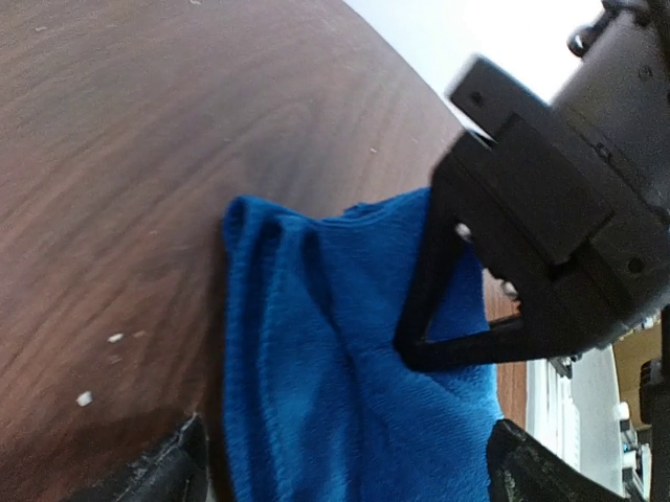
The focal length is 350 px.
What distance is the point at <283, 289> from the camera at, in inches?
About 5.0 in
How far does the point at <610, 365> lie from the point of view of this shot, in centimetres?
About 63.9 cm
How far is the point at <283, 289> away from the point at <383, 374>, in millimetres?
About 49 mm
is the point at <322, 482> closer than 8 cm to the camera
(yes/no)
No
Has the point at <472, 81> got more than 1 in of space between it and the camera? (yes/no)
Yes
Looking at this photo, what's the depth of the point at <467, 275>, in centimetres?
About 11.6 cm
